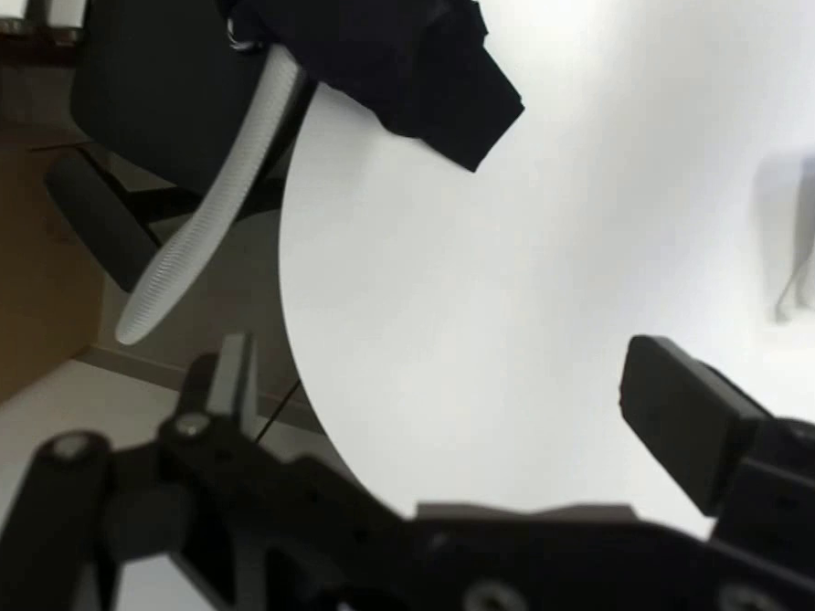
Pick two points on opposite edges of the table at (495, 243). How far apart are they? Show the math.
Real size ≈ 54.7 cm
Endpoints: (280, 243), (788, 243)
Size in pixels = 788 - 280 = 508 px
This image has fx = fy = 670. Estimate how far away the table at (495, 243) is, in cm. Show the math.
Distance = focal length × real size / size in pixels = 670 × 54.7 / 508 = 72.1 cm
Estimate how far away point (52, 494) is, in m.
0.096
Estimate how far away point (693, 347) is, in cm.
74.0
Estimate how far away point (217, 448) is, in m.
0.109
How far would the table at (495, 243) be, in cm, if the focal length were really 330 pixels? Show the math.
Distance = focal length × real size / size in pixels = 330 × 54.7 / 508 = 35.5 cm
